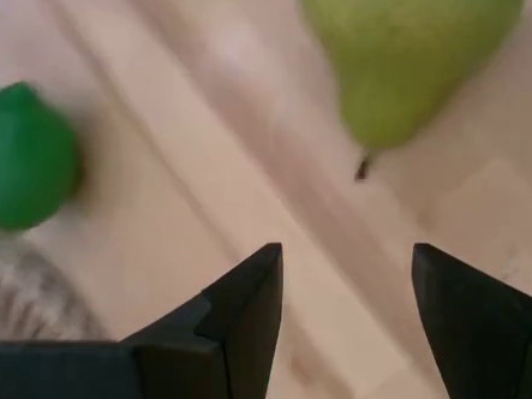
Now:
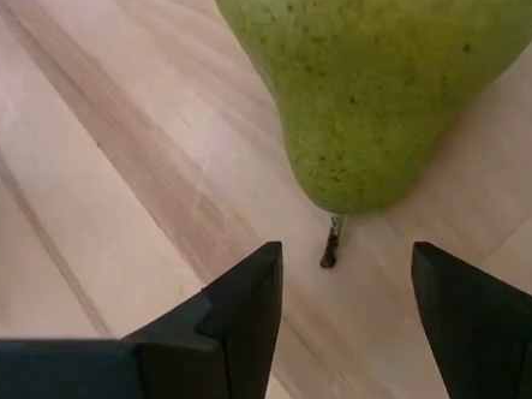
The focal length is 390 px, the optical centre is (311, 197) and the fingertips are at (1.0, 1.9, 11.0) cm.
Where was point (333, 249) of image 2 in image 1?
[364, 168]
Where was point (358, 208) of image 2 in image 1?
[383, 146]
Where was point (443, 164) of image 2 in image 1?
[444, 115]
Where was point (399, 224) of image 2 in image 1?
[409, 155]
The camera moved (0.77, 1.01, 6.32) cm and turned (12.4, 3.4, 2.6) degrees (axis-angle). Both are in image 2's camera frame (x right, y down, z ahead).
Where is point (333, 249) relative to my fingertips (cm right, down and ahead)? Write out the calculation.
In image 1: (364, 168)
Lens distortion: small
Without the rotation = (364, 168) rotated by (-12.4, -3.4, -2.6) degrees = (341, 251)
Shift in x = 341 - 333 = 8 px, too small to triangulate
Depth by eye ~ 12.7 cm
Right of the camera = (x - centre x) * depth / focal length = (333 - 311) * 12.7 / 390 = 0.7 cm
Down from the camera = (y - centre y) * depth / focal length = (249 - 197) * 12.7 / 390 = 1.7 cm
Offset = (right, down, depth) - fingertips = (0.7, 1.7, 12.7) - (1.0, 1.9, 11.0) = (-0.3, -0.2, 1.7) cm
Between the fingers? no
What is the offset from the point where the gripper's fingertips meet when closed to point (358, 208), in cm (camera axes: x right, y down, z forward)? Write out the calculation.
In image 1: (383, 146)
Lens distortion: small
Without the rotation = (383, 146) rotated by (-12.4, -3.4, -2.6) degrees = (358, 228)
Shift in y = 228 - 208 = 20 px
Pixels from centre = 228 - 197 = 31 px
Depth = (focal length * move down - pixels from centre * move ahead) / shift = (390 * 1.01 - 31 * 6.32) / 20 = (393.9 - 195.92) / 20 = 197.98 / 20 = 9.9 cm
Right of the camera = (x - centre x) * depth / focal length = (358 - 311) * 9.9 / 390 = 1.2 cm
Down from the camera = (y - centre y) * depth / focal length = (208 - 197) * 9.9 / 390 = 0.3 cm
Offset = (right, down, depth) - fingertips = (1.2, 0.3, 9.9) - (1.0, 1.9, 11.0) = (0.2, -1.6, -1.1) cm
Between the fingers? no
